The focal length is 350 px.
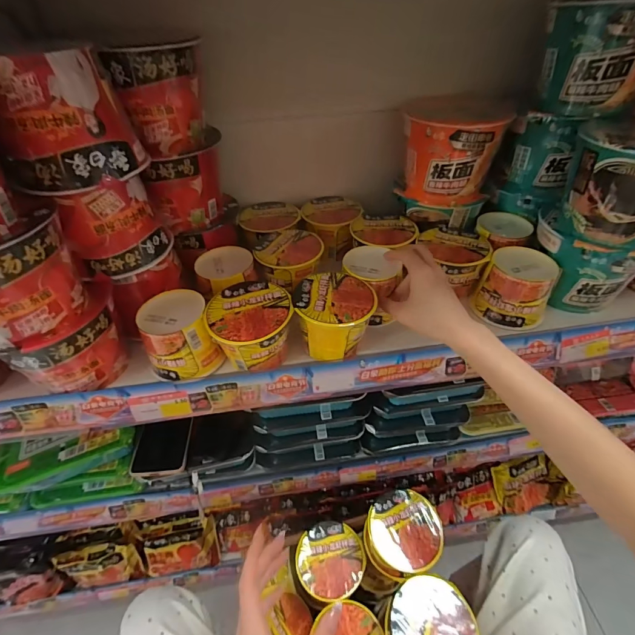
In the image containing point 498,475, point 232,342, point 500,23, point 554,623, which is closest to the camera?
point 232,342

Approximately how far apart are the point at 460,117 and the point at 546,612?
0.671 metres

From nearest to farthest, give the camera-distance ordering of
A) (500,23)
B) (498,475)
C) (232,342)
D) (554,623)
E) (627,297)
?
(232,342) → (554,623) → (627,297) → (500,23) → (498,475)

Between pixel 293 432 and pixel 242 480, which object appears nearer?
pixel 293 432

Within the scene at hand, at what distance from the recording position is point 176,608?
0.485 meters

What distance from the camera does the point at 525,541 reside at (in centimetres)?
53.4

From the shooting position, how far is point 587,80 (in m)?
0.415

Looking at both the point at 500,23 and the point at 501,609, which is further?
the point at 500,23

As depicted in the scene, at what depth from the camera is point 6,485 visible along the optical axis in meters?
0.465

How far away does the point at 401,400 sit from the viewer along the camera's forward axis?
0.525 m

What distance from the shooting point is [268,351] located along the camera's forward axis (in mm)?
403

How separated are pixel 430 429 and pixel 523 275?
0.316 meters

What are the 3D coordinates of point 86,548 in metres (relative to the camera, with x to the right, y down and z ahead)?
(-0.522, 0.521, 0.795)

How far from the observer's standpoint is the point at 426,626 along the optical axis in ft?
1.341

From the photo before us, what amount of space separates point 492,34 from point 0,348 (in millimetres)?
967

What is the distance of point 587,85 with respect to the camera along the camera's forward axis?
41.7 centimetres

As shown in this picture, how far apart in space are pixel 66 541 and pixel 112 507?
1.070ft

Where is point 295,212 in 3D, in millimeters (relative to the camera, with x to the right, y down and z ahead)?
(-36, -173, 580)

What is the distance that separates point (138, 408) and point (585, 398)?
2.605ft

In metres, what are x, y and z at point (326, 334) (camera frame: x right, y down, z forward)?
(0.010, 0.020, 0.410)

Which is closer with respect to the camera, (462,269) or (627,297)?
(462,269)

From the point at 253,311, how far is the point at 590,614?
1153 mm

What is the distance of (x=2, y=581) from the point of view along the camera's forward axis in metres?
0.754
